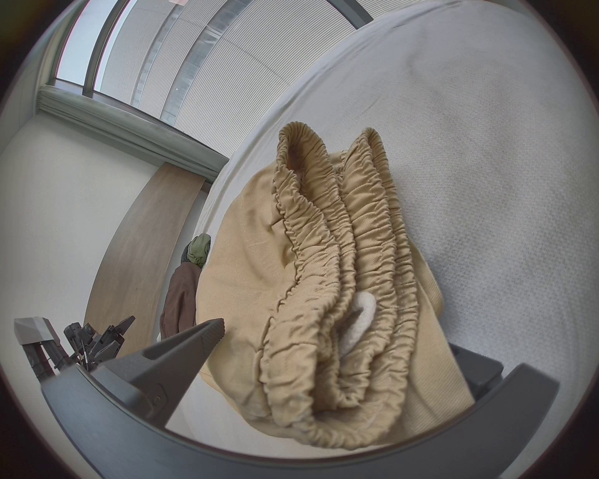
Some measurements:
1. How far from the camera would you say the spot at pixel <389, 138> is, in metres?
0.100m
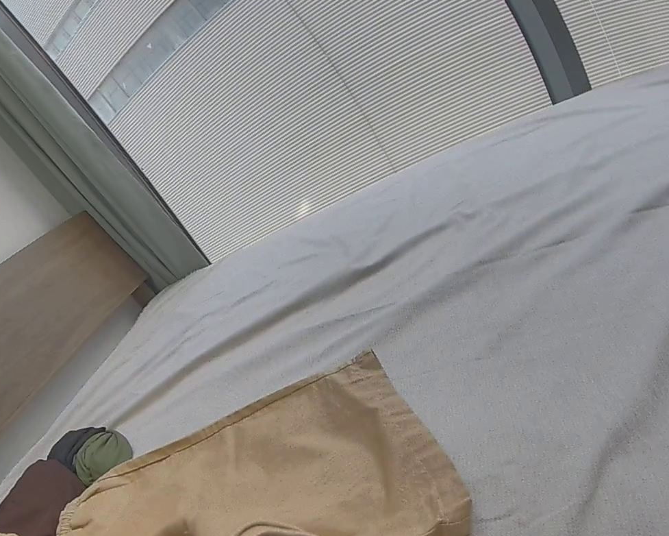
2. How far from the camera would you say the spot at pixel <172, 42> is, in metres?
1.070m
